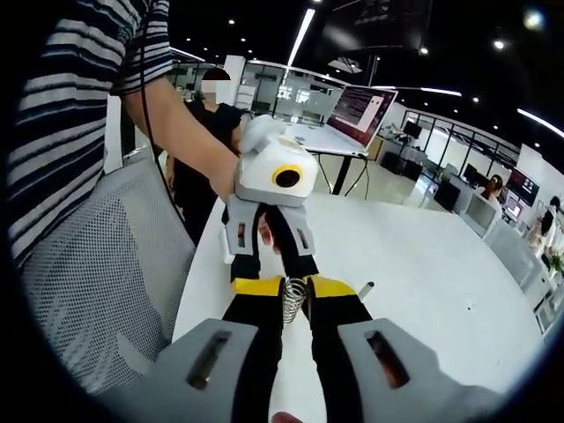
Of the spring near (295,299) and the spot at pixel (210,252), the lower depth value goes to the spring near (295,299).
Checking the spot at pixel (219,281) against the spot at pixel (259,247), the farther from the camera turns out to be the spot at pixel (259,247).
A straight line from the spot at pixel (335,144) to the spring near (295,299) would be 576 mm long.
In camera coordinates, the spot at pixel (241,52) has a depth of 3993 mm.
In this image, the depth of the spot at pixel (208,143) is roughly 233 mm.
